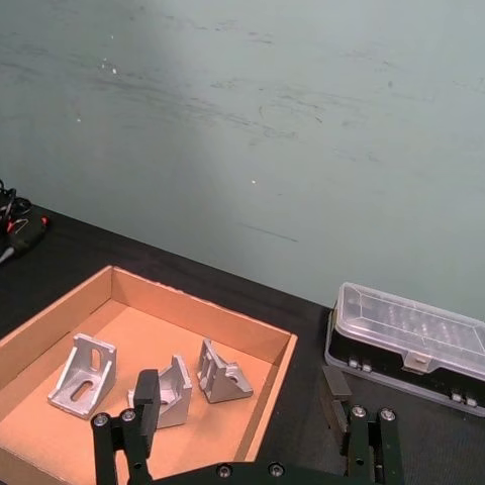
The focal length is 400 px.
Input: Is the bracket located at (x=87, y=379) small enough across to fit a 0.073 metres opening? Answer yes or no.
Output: yes
